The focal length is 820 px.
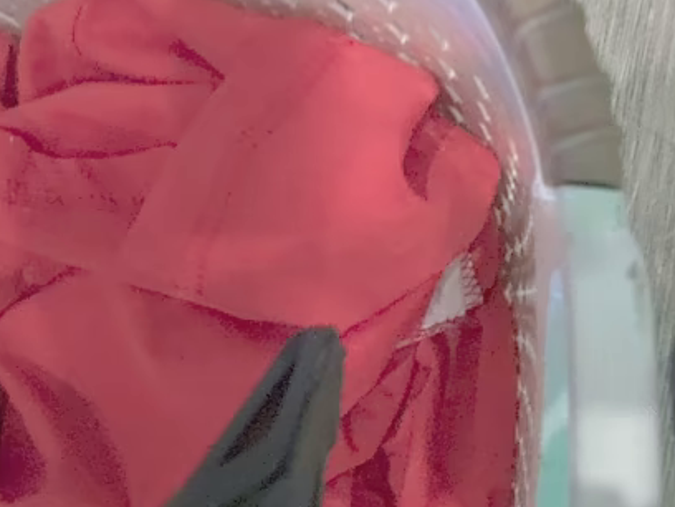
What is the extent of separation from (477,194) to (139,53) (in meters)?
0.083

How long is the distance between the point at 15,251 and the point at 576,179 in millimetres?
149

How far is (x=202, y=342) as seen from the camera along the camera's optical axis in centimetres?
19.4

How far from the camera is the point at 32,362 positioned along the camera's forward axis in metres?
0.207

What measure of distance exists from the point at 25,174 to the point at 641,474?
159 mm

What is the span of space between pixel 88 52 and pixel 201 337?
6.9 cm

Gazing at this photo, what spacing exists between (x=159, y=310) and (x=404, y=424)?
6.6 cm

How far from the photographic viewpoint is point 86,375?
0.203 metres

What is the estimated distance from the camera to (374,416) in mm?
206

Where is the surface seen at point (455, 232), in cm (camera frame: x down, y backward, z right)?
(-0.4, -17.3, 2.5)

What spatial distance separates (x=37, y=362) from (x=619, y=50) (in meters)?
0.182

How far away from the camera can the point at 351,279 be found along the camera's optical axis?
0.174 m

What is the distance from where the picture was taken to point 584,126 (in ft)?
0.315

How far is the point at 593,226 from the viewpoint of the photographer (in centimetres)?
9.4

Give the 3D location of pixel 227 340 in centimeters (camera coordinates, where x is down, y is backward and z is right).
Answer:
(1.9, -19.3, -2.5)

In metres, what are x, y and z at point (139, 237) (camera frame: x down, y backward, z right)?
(-0.003, -0.178, -0.040)

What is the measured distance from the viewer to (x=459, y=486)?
0.201 metres

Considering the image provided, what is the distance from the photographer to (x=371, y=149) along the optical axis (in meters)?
0.166
